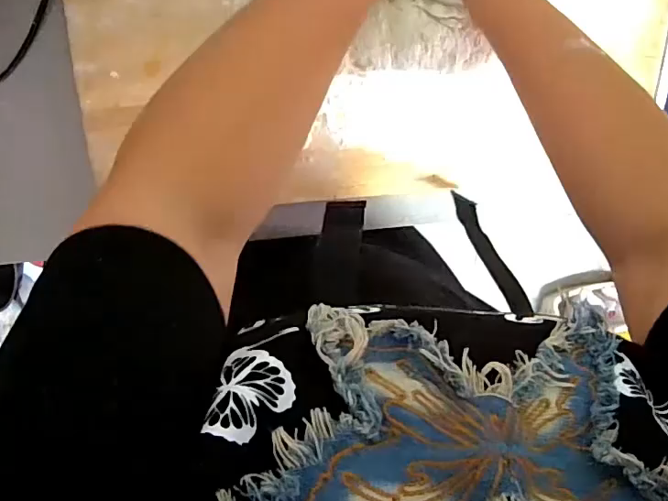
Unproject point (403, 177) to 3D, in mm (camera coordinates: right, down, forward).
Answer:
(67, -70, 537)

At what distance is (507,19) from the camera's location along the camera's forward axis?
34.3 centimetres

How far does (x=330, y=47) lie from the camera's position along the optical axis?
0.32m

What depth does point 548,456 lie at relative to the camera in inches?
7.47

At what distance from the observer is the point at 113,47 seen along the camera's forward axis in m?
0.41

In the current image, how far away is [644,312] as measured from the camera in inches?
10.95

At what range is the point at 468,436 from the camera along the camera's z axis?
18.0 cm

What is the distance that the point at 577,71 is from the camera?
1.038ft

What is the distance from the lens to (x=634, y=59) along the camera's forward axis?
1.611 feet

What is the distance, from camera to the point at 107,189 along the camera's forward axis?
0.24 m
